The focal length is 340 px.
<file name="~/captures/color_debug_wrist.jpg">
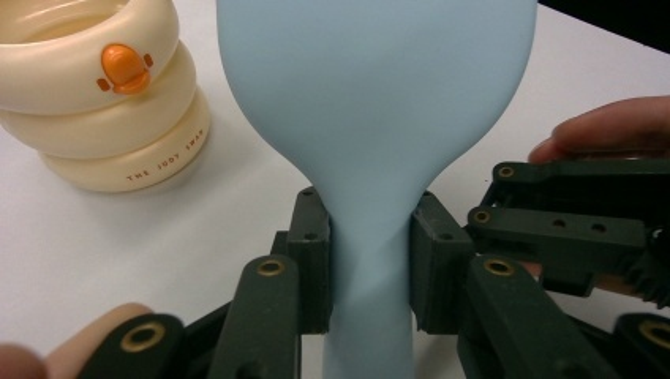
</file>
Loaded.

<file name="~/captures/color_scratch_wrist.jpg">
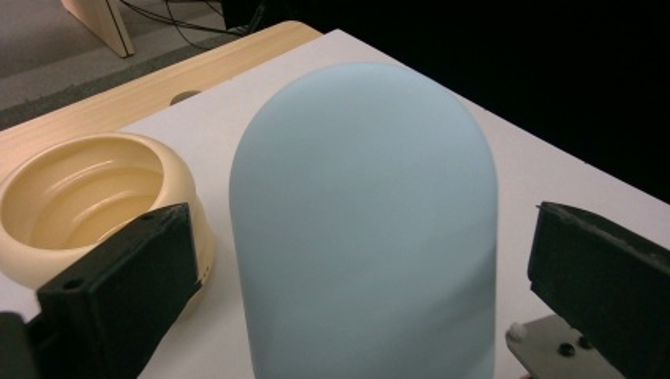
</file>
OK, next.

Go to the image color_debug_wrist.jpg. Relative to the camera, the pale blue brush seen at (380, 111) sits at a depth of 7 centimeters.
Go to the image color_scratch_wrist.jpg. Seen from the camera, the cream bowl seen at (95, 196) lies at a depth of 23 centimeters.
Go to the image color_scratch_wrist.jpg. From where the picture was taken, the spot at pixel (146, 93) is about 42 centimeters away.
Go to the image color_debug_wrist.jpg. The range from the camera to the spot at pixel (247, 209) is 22 centimeters.
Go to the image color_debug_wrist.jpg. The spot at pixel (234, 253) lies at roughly 20 centimeters from the camera.
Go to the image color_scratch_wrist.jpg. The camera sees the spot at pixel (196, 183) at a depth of 32 centimeters.
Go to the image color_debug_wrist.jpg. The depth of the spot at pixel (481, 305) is 6 centimeters.
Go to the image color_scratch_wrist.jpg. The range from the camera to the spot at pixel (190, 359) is 23 centimeters.
